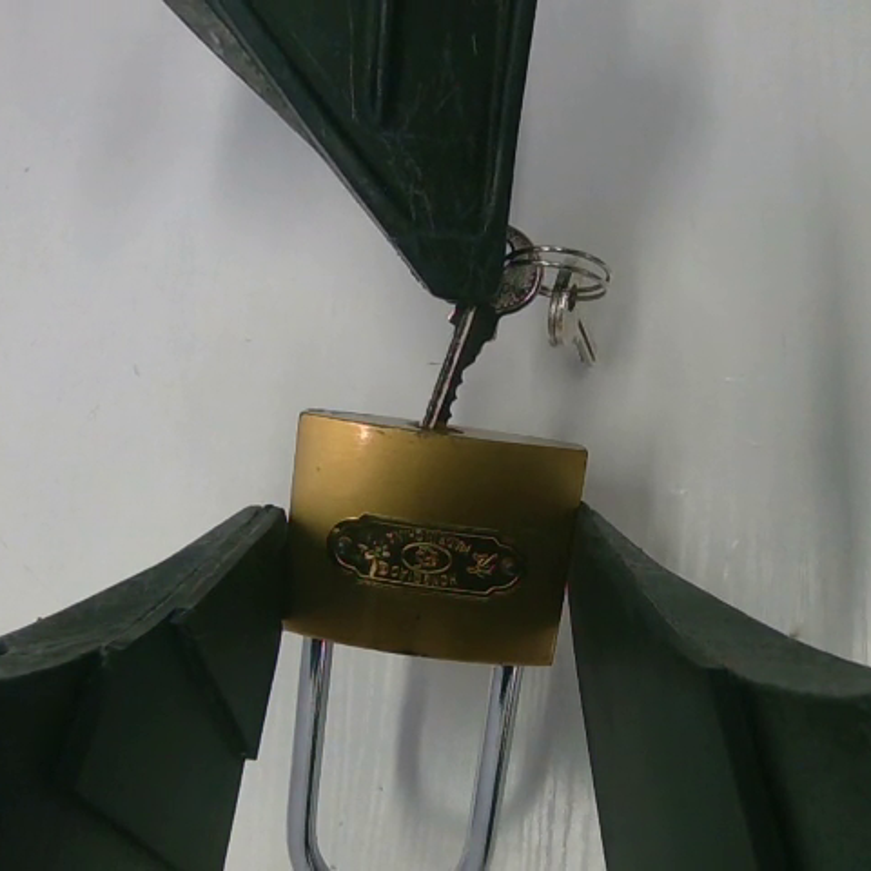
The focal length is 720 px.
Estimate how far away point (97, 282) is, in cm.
26.4
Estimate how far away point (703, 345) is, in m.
0.190
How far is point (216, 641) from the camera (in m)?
0.107
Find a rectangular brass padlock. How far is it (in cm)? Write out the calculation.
Location: (430, 536)
Edge pixels: (291, 522), (568, 559)
Apparent size = √((568 - 291)² + (559 - 522)²) = 279 px
True size ≈ 5.4 cm
Depth = focal length · true size / apparent size = 720 · 5.4 / 279 = 13.9 cm
